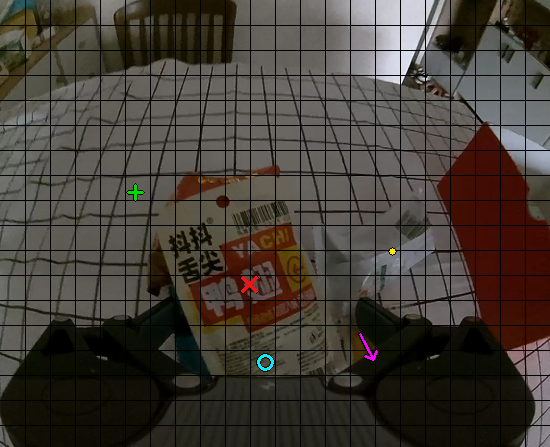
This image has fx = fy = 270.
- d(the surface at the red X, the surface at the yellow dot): 10.8 cm
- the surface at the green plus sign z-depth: 23.3 cm
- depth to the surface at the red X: 14.4 cm
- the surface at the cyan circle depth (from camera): 13.9 cm
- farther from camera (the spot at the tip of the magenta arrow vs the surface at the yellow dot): the surface at the yellow dot
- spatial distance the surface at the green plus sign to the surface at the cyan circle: 19.0 cm
